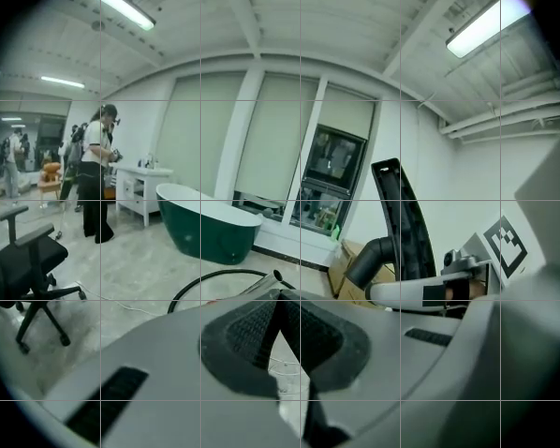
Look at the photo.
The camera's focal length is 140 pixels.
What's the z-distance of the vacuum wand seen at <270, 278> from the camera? about 30 cm
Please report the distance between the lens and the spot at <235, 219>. about 162 cm
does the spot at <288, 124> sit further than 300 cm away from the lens nope
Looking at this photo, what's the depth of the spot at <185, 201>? about 148 cm
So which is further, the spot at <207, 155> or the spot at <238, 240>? the spot at <207, 155>
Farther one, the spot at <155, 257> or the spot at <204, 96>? the spot at <204, 96>
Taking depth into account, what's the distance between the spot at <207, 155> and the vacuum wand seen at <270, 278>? about 205 cm
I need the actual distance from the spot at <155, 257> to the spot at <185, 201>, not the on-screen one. about 71 cm
